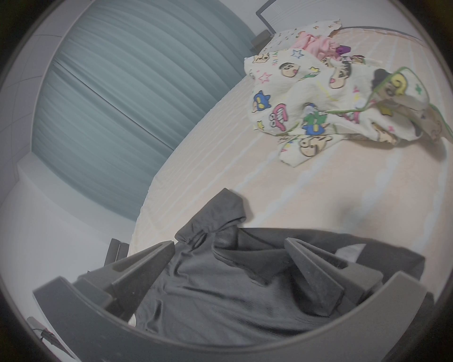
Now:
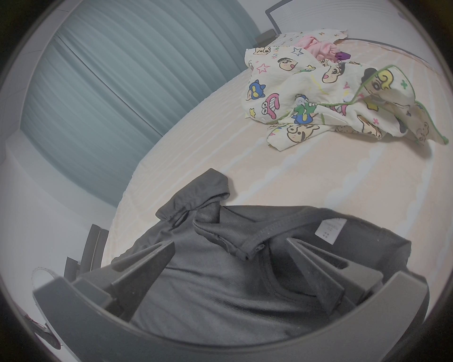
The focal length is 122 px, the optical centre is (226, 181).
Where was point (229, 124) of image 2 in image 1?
[238, 137]
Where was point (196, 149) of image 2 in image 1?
[207, 166]
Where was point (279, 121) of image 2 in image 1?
[289, 133]
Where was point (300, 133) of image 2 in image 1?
[313, 147]
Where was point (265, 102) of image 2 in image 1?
[272, 114]
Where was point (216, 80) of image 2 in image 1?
[219, 89]
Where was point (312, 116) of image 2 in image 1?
[324, 126]
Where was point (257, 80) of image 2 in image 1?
[261, 91]
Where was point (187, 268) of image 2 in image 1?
[210, 289]
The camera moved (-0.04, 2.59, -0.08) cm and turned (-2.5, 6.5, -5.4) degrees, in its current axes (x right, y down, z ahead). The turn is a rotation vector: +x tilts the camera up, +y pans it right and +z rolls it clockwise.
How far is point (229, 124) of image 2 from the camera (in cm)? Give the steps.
Match in image 1: (238, 137)
Lens distortion: small
Without the rotation = (238, 137) rotated by (2.5, -6.5, 5.4) degrees = (229, 132)
Disparity in y = 132 − 124 = 8 px, too small to triangulate
Depth ≈ 32.4 cm
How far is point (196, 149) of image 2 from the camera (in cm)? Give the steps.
Match in image 1: (207, 166)
Lens distortion: small
Without the rotation = (207, 166) rotated by (2.5, -6.5, 5.4) degrees = (194, 158)
Disparity in y = 158 − 149 = 9 px, too small to triangulate
Depth ≈ 35.5 cm
